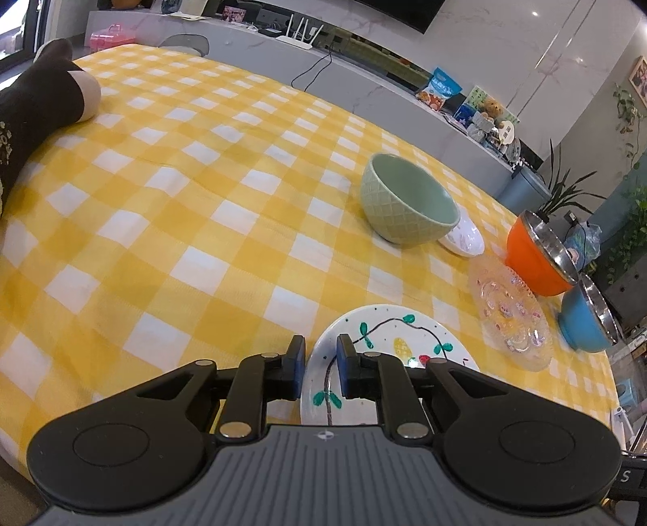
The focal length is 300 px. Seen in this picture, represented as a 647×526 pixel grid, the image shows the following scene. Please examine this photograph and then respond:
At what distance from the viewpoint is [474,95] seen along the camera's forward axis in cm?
139.5

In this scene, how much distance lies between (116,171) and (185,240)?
92 millimetres

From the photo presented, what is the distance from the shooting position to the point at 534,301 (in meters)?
0.307

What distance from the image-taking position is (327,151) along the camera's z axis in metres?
0.330

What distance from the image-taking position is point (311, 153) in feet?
1.019

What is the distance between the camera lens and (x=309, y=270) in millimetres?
205

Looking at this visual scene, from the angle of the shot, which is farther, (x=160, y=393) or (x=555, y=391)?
(x=555, y=391)

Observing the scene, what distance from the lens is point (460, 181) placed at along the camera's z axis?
48.2 centimetres

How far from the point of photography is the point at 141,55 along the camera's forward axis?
0.344m

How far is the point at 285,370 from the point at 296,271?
10.7cm

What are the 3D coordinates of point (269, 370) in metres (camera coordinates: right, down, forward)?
(-0.018, 0.033, 0.097)

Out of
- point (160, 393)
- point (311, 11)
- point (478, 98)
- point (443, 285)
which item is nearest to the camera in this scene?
point (160, 393)

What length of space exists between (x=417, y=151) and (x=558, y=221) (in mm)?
2157

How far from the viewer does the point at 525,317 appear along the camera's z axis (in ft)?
0.964

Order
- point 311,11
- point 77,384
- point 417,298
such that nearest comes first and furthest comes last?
point 77,384, point 417,298, point 311,11

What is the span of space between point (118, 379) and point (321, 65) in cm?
160.8

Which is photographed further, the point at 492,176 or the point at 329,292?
the point at 492,176

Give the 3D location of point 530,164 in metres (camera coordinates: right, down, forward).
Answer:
(1.378, -0.712, 1.599)

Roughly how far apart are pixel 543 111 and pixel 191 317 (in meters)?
2.115

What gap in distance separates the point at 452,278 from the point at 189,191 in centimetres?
24.3

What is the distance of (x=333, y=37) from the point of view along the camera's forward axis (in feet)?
4.393

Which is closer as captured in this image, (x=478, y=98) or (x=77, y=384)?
(x=77, y=384)

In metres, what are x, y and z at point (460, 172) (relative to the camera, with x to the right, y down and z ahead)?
(0.775, -0.563, 1.548)
